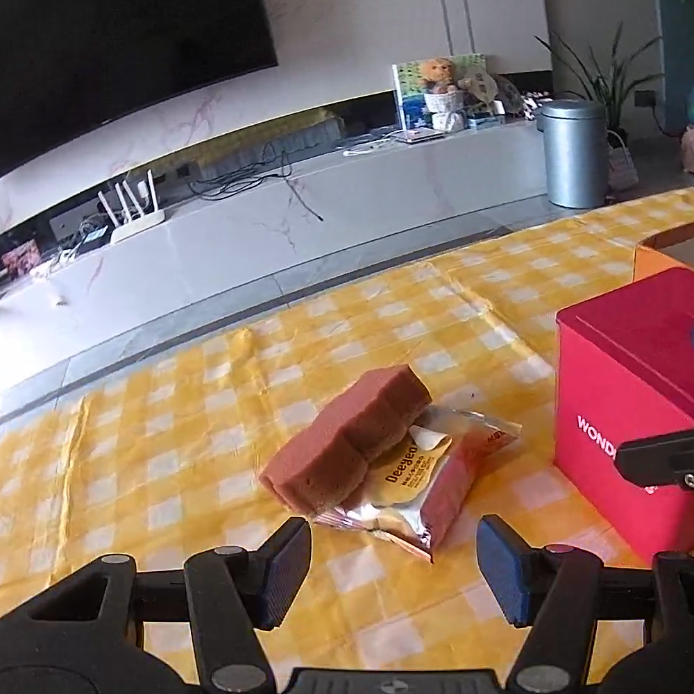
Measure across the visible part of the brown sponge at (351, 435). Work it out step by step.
Real span ~ 11.9 cm
Edges: (282, 501), (415, 375)
Span in the image = sqrt((415 - 282)**2 + (501 - 375)**2) = 183 px
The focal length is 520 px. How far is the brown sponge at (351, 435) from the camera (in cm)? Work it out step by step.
Depth = focal length * real span / span in the image = 520 * 11.9 / 183 = 33.8 cm
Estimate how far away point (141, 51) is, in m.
1.23
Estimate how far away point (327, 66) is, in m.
1.57
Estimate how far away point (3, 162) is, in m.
1.22
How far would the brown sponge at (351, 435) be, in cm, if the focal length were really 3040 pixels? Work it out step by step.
Depth = focal length * real span / span in the image = 3040 * 11.9 / 183 = 197.7 cm
